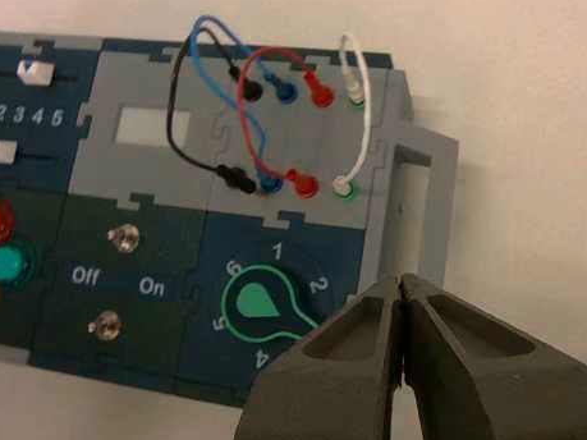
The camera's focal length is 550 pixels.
Query: What is the true 3D distance from the green knob near (260, 306) to point (101, 92)? Reply in plain English.
Result: The segment joining the green knob near (260, 306) and point (101, 92) has a length of 7.4 inches.
Query: What distance is point (344, 22) from the camera at? Reply in plain English.
Result: From the viewpoint of this photo, point (344, 22) is 16.9 inches away.
Query: How far is the green knob near (260, 306) from where the picture was taken? Reply in plain English.
Result: The camera depth at the green knob near (260, 306) is 11.9 inches.
Query: Which one is more in the foreground, point (545, 422) or point (317, 276)? Reply in plain English.
Result: Between point (317, 276) and point (545, 422), the nearer to the camera turns out to be point (545, 422).
Query: Give me the depth of point (182, 183). Reply in plain English.
Result: The range from the camera to point (182, 183) is 13.8 inches.
